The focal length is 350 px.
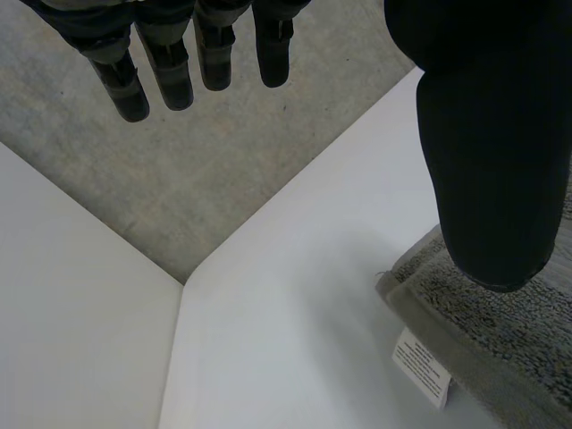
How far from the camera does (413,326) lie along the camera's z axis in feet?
0.686

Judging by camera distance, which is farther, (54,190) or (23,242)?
(54,190)

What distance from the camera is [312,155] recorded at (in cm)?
62.5

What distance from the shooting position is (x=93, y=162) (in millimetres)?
570

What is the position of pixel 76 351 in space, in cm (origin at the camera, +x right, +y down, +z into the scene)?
(-22.1, 14.1, 36.4)

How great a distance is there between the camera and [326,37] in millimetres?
563

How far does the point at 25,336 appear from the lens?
0.333 meters

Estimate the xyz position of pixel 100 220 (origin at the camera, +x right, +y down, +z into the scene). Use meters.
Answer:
(-0.322, 0.005, 0.603)

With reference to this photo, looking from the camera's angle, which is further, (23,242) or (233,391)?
(23,242)

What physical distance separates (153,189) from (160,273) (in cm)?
14.9

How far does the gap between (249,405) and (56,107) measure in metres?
0.518

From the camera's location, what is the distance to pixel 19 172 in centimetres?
50.8

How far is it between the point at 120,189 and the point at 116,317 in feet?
0.775

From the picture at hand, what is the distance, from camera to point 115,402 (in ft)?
1.167

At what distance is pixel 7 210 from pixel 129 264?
0.593 ft

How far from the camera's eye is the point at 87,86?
52.9 centimetres

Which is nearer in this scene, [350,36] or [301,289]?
[301,289]
